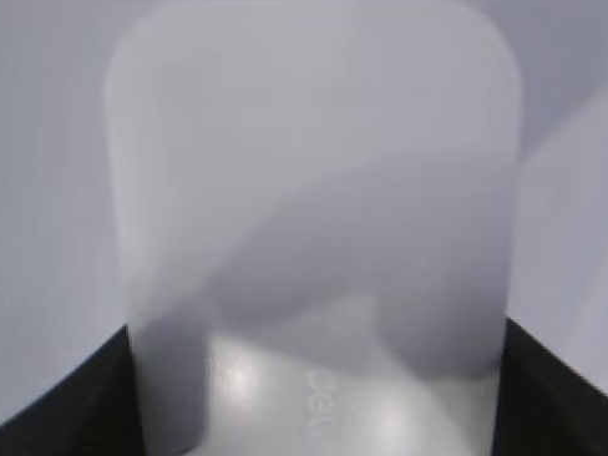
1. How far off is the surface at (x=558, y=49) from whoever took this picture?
16.6cm
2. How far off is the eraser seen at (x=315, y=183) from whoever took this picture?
9.1cm
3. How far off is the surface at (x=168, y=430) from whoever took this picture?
10.5cm
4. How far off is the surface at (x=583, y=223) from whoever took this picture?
18.3cm
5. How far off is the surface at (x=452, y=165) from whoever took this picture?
9.1cm
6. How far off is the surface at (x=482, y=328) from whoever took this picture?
10.4cm
